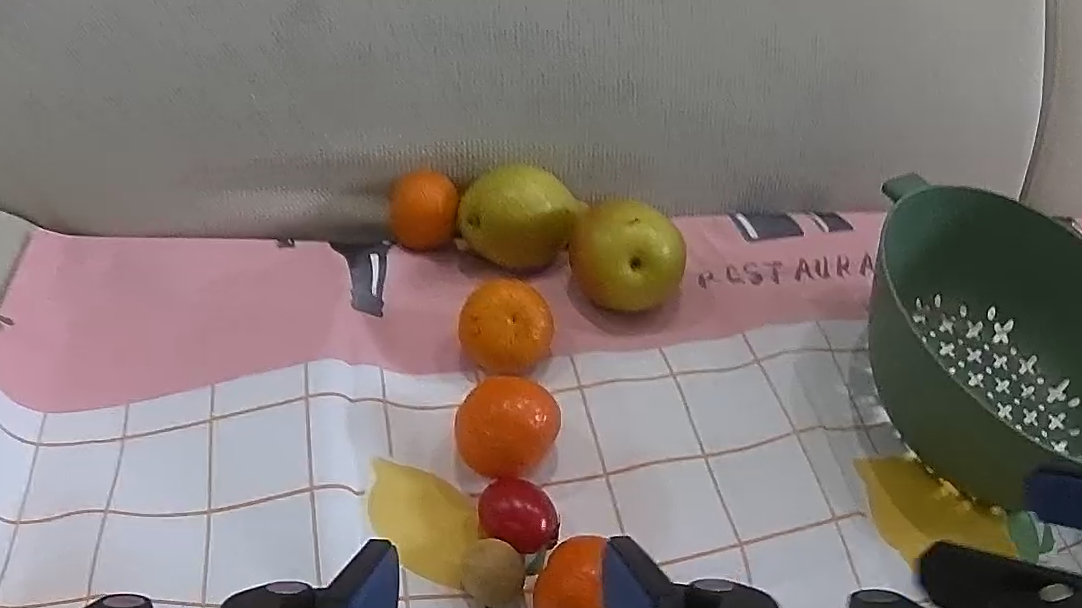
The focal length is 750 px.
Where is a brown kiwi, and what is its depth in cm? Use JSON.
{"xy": [492, 575], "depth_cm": 27.1}
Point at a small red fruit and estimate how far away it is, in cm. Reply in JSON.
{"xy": [516, 513], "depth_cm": 28.6}
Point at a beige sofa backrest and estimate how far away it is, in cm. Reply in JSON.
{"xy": [446, 9], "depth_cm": 38.2}
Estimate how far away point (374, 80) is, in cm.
39.5
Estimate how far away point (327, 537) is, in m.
0.281
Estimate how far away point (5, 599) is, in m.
0.241
